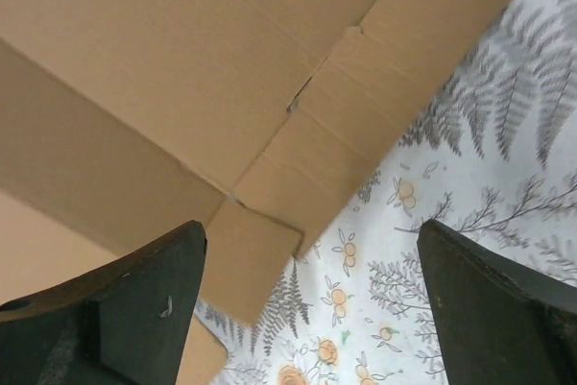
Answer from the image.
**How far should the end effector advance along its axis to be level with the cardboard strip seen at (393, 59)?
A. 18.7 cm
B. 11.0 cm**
B

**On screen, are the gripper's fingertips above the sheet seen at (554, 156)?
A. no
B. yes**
A

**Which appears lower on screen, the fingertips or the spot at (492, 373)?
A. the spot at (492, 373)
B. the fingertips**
A

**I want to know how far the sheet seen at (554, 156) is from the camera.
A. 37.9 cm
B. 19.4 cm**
B

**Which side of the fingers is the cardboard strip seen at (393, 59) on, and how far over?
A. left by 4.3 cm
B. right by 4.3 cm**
B

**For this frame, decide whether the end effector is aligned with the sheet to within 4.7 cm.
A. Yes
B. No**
B

